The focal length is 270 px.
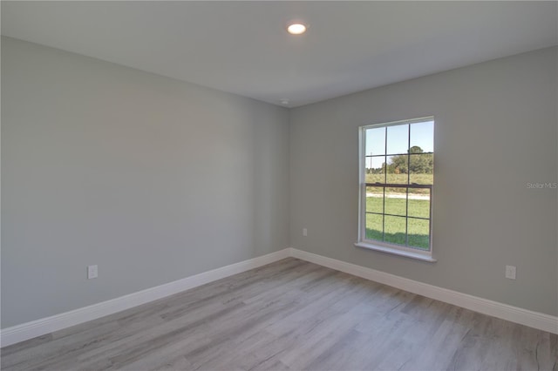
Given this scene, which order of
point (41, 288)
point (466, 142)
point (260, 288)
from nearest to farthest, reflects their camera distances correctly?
point (41, 288), point (466, 142), point (260, 288)

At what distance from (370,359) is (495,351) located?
3.31ft

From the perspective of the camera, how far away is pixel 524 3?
68.4 inches

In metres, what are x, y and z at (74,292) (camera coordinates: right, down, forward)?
(-1.88, 0.98, 2.48)

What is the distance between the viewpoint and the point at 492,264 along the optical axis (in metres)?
2.62

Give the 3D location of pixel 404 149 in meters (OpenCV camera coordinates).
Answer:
(1.54, -0.44, 3.28)

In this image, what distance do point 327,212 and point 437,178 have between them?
1559 mm

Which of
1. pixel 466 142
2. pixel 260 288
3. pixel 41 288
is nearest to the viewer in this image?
pixel 41 288

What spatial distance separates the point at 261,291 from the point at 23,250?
226 centimetres

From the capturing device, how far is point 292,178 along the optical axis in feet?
14.8

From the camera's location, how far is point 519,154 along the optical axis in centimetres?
247

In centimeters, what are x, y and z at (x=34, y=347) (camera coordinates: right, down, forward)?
(-196, 130, 216)

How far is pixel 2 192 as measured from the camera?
2145 millimetres

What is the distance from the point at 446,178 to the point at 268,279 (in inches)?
96.1

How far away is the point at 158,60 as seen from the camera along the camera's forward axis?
2609 mm

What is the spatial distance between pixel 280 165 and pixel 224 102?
1.35m

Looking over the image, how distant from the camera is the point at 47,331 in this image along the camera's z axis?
233cm

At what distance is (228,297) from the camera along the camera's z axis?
9.96 feet

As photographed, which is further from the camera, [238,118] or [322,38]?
[238,118]

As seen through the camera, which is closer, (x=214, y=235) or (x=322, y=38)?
(x=322, y=38)

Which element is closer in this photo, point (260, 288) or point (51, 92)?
point (51, 92)

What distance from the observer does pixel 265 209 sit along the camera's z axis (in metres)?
4.20

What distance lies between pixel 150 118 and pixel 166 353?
7.41ft
